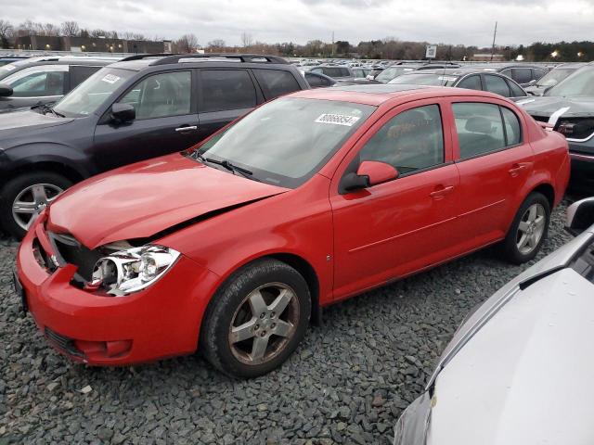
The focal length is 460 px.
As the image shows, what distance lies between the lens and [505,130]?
3.92 m

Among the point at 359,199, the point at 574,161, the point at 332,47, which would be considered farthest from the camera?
the point at 332,47

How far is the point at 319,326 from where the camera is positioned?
316 centimetres

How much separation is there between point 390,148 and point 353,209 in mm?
587

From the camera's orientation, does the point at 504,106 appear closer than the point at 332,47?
Yes

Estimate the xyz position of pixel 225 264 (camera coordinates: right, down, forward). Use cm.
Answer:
(-36, 22, 237)

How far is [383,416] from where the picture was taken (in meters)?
2.44

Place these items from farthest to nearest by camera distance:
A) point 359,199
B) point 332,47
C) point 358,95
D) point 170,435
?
point 332,47
point 358,95
point 359,199
point 170,435

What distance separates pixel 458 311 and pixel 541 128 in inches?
79.9

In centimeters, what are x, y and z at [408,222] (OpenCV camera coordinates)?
(75, 0, 313)

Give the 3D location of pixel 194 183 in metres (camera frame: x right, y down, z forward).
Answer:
(-0.63, -0.24, 2.84)

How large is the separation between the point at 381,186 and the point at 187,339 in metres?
1.52

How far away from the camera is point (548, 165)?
410cm

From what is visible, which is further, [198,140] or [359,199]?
[198,140]

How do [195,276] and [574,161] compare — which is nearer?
[195,276]

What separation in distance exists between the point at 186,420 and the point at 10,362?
1.21 m

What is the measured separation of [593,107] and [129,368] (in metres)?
6.21

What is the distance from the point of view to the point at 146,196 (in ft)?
8.85

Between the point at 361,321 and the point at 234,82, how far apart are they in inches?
137

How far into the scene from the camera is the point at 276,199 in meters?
2.63

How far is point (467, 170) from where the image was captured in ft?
11.3

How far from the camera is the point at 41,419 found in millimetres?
2359

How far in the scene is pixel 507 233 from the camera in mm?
4031
